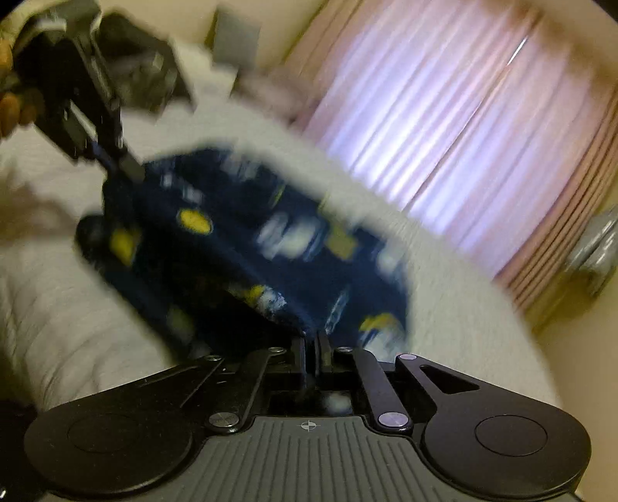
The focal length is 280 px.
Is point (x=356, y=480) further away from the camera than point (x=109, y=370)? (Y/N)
N
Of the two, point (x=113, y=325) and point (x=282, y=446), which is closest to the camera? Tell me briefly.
Point (x=282, y=446), I think.
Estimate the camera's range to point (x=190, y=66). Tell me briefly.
About 103.7 centimeters.
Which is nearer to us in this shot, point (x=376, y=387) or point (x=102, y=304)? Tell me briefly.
Looks like point (x=376, y=387).
